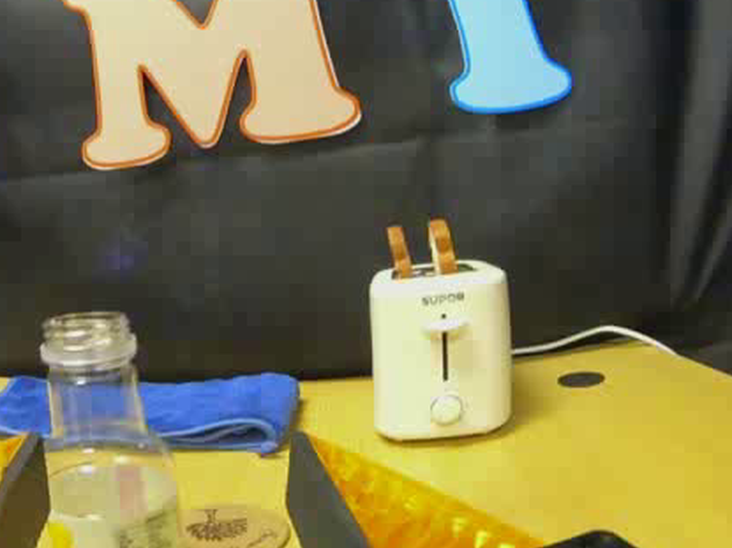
coaster position in the image: (233, 534)
the spot at pixel (126, 191) depth (from camera): 690 millimeters
